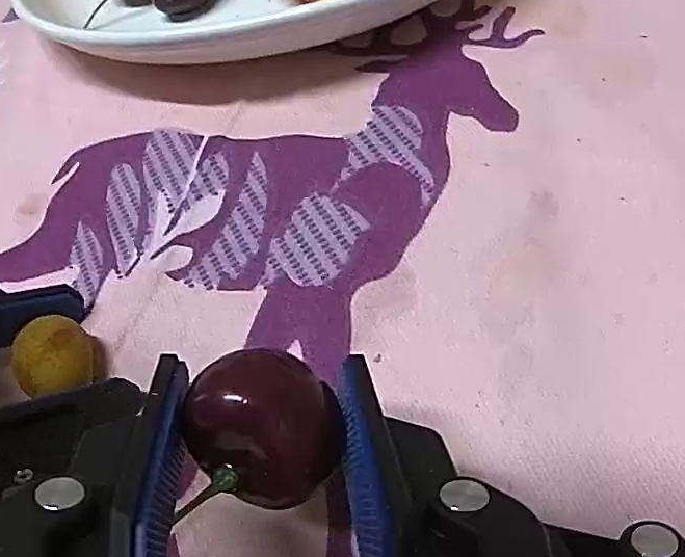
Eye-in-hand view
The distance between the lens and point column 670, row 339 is 14.7 centimetres.
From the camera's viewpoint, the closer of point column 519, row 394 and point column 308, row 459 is point column 308, row 459.
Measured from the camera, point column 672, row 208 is 16.6 centimetres away.
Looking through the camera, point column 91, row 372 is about 16.5 centimetres away.
